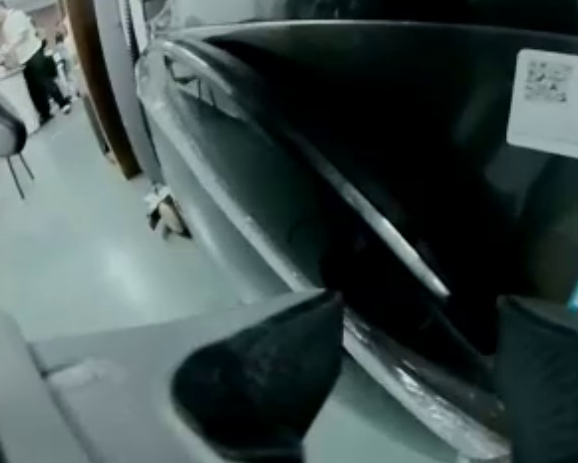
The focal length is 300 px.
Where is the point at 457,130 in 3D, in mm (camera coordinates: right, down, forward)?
(58, -35, 90)

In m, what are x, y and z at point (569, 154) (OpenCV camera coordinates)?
(0.085, -0.020, 0.063)

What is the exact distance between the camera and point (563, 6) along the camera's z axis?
4.1cm

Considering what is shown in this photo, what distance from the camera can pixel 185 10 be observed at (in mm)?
203

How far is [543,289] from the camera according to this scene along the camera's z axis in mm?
101

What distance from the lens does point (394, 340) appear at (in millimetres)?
132

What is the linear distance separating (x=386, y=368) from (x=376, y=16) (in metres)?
0.147

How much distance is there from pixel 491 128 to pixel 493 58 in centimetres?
2.5

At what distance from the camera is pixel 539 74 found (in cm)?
5.8

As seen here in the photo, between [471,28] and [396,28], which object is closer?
[471,28]

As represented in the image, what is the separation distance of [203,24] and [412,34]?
16.6 cm

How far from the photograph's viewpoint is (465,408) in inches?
4.82

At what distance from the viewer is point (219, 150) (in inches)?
6.57

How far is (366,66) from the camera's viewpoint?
0.345ft

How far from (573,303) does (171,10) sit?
13.56 inches

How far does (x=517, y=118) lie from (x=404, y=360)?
0.370 feet

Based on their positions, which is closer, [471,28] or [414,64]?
[471,28]

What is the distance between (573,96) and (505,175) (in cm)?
3.8

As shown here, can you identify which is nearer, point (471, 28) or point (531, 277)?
point (471, 28)

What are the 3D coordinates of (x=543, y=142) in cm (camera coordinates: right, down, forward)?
(7.8, -2.5, 6.8)

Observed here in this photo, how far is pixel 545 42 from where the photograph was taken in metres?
0.051
